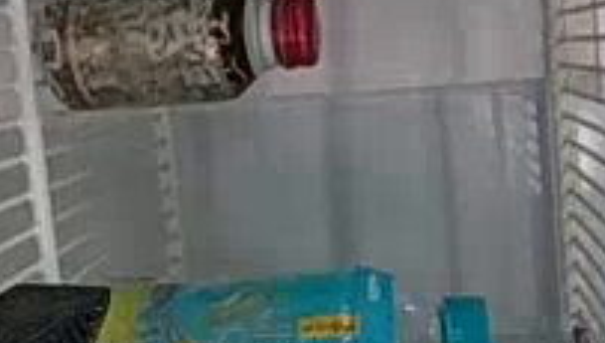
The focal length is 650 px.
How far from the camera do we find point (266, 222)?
1.641ft

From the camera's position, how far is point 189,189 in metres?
0.504

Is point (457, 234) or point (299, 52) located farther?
point (457, 234)

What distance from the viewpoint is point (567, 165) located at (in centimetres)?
41.7

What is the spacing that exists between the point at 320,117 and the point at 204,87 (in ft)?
0.589

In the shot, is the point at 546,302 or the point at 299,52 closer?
the point at 299,52

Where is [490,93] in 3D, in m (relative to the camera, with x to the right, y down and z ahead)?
(0.134, -0.055, 0.451)

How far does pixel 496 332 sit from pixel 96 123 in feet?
1.044

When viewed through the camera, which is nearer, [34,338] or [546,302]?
[34,338]

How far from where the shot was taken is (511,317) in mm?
480

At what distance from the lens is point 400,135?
0.470m

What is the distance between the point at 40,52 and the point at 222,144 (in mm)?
199

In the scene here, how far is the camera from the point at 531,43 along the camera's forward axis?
422 mm

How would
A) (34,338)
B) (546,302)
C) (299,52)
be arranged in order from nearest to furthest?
(34,338), (299,52), (546,302)

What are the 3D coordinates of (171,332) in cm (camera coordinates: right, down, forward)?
(-6.3, 7.7, 33.0)

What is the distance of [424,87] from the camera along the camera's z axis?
44.7 centimetres

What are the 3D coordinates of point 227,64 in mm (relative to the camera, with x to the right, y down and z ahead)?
(-34, -50, 300)

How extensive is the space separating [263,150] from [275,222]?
5.5 cm

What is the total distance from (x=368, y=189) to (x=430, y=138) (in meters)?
0.060

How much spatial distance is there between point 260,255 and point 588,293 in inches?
9.22

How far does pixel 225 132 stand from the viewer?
49.2cm

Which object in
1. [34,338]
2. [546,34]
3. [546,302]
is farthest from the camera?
[546,302]

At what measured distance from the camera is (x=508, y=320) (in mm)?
481
